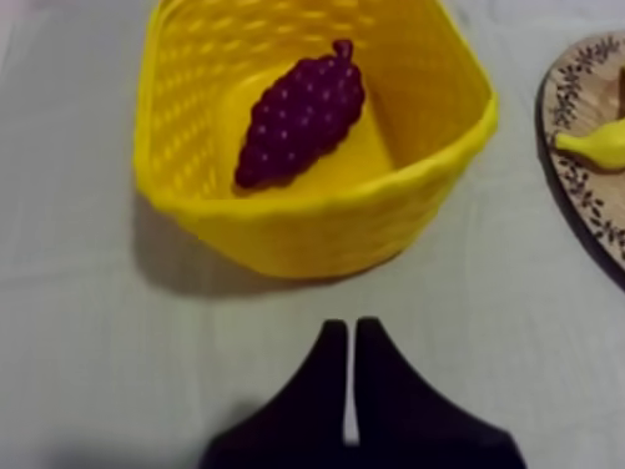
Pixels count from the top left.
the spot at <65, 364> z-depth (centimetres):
30.1
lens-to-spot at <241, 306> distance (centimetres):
31.0
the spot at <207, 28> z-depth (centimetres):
34.8
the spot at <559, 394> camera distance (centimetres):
25.9
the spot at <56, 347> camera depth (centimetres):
30.9
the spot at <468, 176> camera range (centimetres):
34.1
